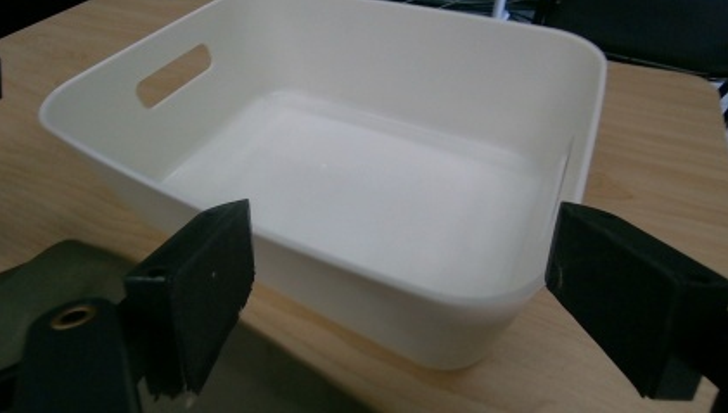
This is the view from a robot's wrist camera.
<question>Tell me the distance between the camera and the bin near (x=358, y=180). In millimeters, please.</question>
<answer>282</answer>
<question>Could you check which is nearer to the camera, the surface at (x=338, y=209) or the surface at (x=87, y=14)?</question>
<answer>surface at (x=338, y=209)</answer>
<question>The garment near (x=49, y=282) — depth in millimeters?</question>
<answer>220</answer>
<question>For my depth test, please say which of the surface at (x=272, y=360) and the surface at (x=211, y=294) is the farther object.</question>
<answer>surface at (x=272, y=360)</answer>
